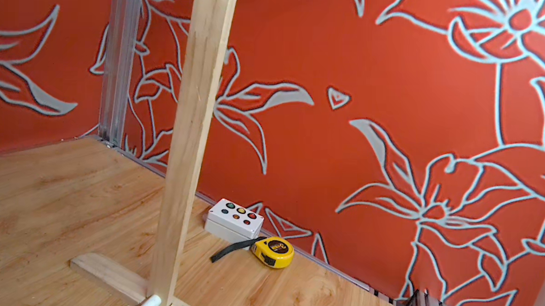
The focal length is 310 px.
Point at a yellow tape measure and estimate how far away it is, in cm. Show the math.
Pixel: (272, 249)
Endpoints: (261, 240), (288, 264)
Apparent size = √((288 - 261)² + (264 - 240)²) = 36 px
Physical size ≈ 5.8 cm
Depth = focal length × physical size / apparent size = 310 × 5.8 / 36 = 49.9 cm
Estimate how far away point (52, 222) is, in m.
0.408
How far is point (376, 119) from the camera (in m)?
0.540
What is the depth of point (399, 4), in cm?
48.1
